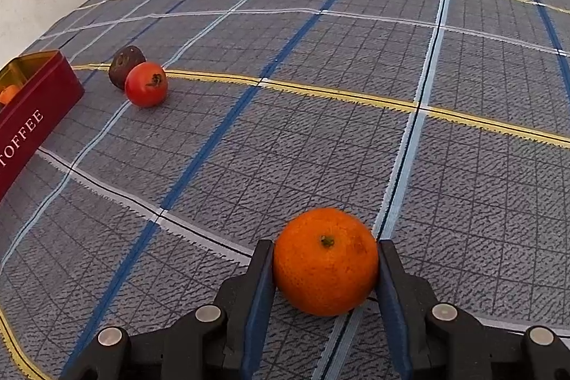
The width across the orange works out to 3.4 cm.
